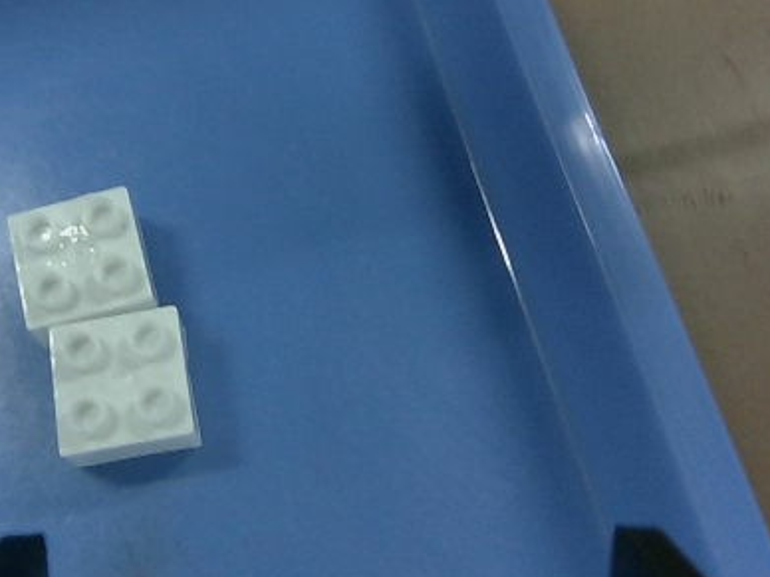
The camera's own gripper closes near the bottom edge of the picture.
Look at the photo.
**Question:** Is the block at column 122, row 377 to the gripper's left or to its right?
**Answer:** Confirmed: left.

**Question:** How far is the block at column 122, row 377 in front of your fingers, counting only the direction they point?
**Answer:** About 0.06 m along the axis.

